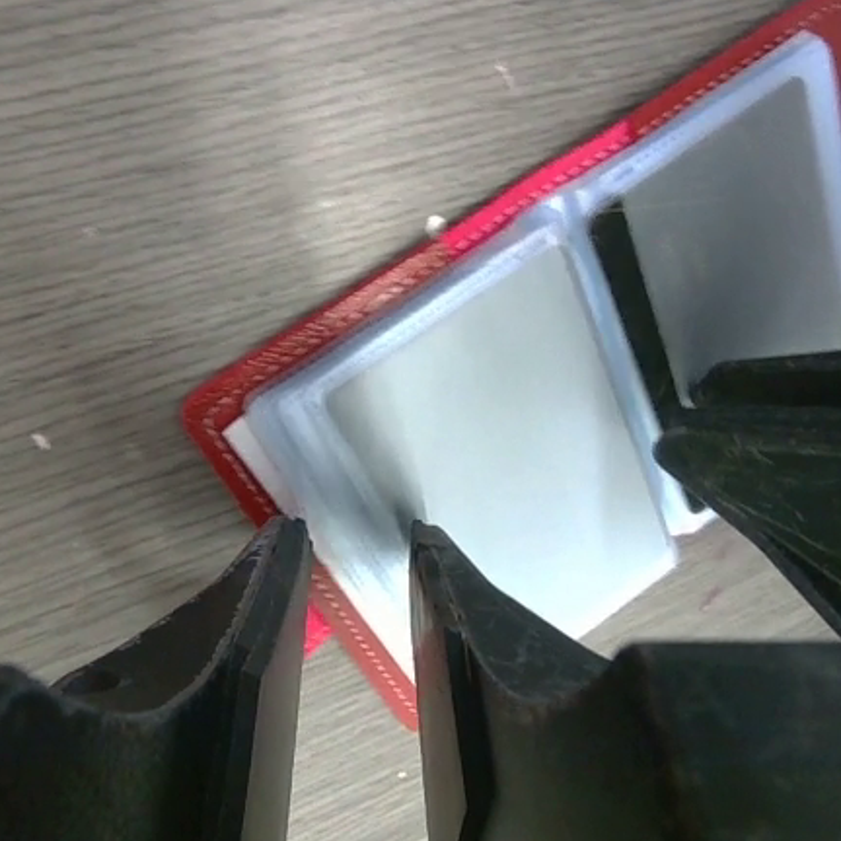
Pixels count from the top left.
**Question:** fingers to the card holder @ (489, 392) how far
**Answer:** Roughly 0.039 meters

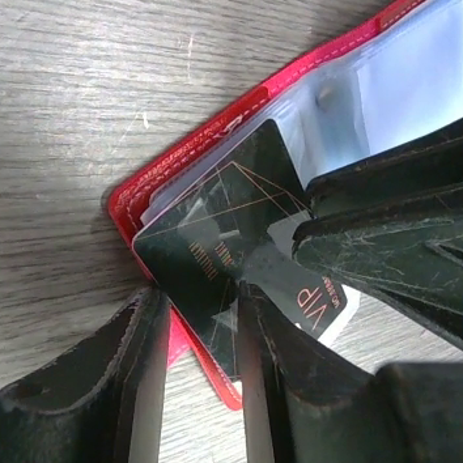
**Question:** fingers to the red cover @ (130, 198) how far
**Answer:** Roughly 0.036 meters

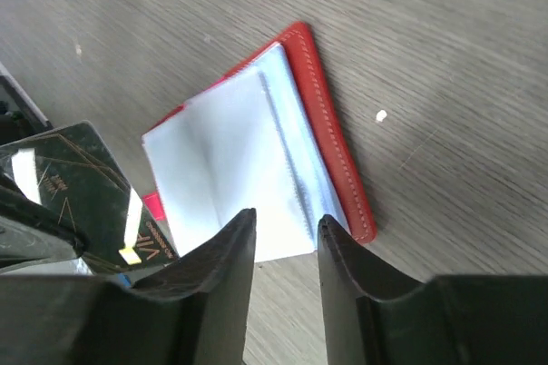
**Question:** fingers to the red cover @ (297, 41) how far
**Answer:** Roughly 0.080 meters

